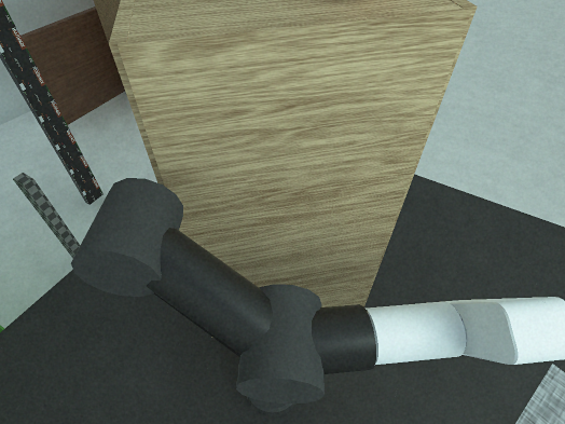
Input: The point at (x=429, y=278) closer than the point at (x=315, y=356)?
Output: No.
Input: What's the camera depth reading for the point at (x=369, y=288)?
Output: ~0.606 m.
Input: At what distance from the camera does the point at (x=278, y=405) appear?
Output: ~0.530 m.
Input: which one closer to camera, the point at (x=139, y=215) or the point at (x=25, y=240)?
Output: The point at (x=139, y=215).
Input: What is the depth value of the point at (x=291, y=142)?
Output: ~0.334 m.
